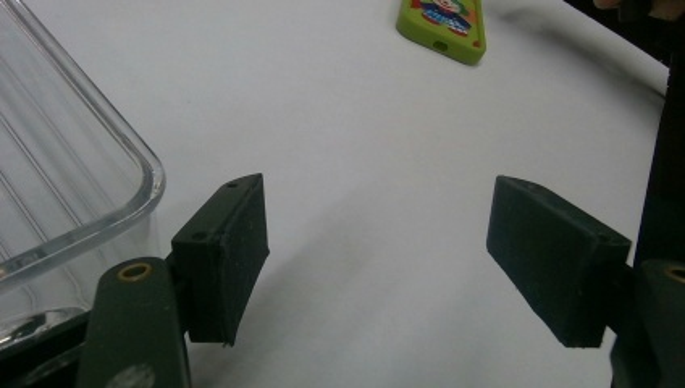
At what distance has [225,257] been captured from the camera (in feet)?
0.221

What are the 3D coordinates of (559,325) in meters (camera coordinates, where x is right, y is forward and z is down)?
(0.047, 0.076, 0.029)

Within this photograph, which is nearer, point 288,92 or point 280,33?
point 288,92

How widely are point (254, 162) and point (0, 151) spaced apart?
0.091m

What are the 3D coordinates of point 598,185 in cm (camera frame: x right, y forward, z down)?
(17.9, 24.4, -0.6)

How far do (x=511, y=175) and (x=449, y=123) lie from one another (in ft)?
0.165

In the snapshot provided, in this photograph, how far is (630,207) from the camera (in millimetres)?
240

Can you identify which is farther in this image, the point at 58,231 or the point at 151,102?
the point at 151,102

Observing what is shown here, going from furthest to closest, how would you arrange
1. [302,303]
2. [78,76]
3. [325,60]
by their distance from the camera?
1. [325,60]
2. [78,76]
3. [302,303]

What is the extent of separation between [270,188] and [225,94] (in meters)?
0.062

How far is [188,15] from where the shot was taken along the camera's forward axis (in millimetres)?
210

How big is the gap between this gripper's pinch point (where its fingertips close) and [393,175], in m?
0.078

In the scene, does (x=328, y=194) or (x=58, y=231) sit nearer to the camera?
(x=58, y=231)

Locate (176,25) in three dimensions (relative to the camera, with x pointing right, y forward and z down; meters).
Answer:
(-0.096, 0.202, -0.098)

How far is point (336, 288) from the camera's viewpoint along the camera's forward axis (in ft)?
0.461

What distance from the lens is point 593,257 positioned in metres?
0.069

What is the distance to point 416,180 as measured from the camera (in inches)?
7.47

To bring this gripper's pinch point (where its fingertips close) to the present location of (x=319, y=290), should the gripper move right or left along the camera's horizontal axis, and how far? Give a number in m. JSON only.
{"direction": "left", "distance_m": 0.019}

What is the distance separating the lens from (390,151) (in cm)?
19.7

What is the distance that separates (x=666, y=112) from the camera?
0.353m

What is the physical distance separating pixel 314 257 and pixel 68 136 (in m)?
0.111

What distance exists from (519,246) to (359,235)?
7.8cm

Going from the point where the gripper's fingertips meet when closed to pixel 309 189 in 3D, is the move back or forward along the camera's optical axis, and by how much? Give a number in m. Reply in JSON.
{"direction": "forward", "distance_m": 0.052}

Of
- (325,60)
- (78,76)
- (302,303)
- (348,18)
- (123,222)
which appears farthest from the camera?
(348,18)

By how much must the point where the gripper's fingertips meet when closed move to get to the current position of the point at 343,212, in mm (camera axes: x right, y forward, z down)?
(-10, 51, 7)

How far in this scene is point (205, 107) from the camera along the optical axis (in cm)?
17.3

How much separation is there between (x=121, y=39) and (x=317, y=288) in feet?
0.538
